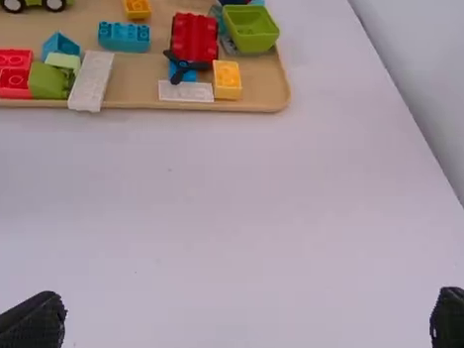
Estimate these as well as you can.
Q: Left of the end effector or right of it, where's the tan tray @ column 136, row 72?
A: For the tan tray @ column 136, row 72, it's left.
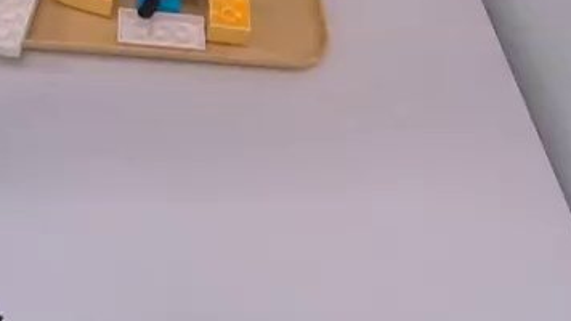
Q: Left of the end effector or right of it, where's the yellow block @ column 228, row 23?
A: For the yellow block @ column 228, row 23, it's left.
